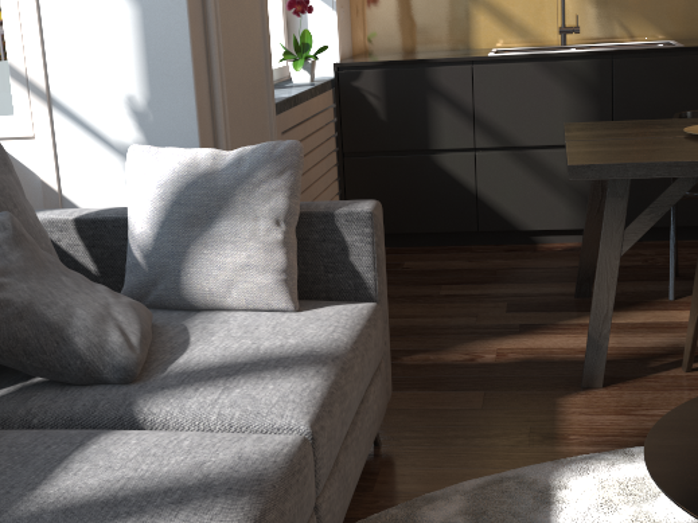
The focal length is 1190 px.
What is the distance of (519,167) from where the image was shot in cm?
552

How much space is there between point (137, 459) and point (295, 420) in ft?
1.14

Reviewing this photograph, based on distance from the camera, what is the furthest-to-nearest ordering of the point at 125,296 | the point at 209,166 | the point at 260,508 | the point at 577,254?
the point at 577,254, the point at 209,166, the point at 125,296, the point at 260,508

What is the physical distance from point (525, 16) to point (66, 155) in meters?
3.14

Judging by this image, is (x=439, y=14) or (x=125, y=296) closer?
(x=125, y=296)

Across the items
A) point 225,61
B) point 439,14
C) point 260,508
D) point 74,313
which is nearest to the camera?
point 260,508

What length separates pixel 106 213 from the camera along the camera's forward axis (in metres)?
3.24

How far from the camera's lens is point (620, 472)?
9.52ft

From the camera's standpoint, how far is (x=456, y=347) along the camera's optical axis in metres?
4.05

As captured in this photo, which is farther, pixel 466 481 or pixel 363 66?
pixel 363 66

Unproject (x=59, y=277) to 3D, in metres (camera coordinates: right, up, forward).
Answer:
(-0.64, -0.04, 2.66)

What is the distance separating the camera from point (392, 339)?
13.8ft

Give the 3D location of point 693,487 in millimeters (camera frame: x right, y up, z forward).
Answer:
(496, -326, 1697)

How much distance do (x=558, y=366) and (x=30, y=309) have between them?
1.88m

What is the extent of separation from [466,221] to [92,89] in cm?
248

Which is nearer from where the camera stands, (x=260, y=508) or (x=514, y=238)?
(x=260, y=508)

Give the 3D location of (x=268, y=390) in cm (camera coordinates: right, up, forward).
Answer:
(-16, -26, 239)

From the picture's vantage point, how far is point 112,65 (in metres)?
3.51

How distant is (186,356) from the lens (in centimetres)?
260

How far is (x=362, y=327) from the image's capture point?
2.91 m

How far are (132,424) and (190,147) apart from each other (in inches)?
54.9

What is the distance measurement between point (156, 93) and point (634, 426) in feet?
5.47

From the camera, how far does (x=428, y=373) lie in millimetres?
3801
